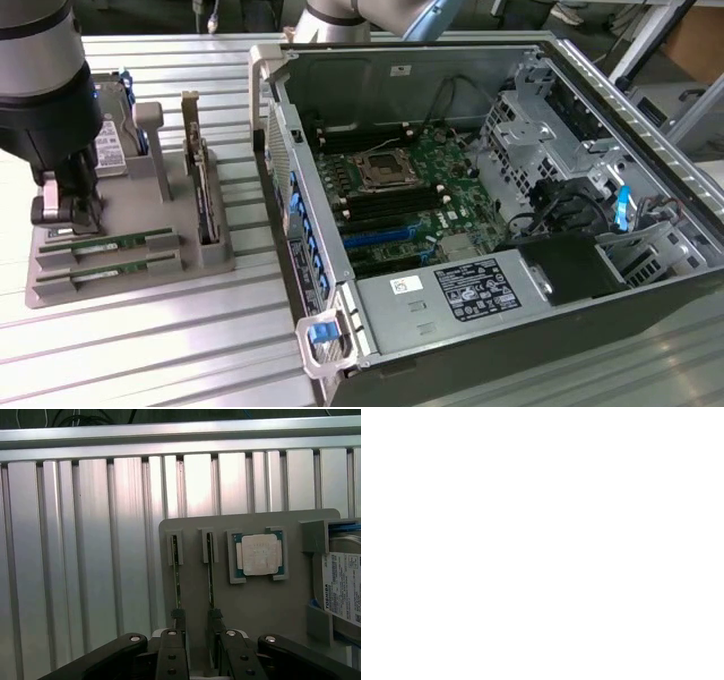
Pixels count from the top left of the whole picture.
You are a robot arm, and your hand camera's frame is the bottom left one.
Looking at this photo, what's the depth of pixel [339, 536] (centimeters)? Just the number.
20.4
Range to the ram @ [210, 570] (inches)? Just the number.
9.1
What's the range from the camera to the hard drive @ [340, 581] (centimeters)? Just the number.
20.3
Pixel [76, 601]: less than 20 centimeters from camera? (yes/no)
no
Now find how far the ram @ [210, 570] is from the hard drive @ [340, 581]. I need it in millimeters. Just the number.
120
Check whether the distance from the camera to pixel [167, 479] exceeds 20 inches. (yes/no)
no
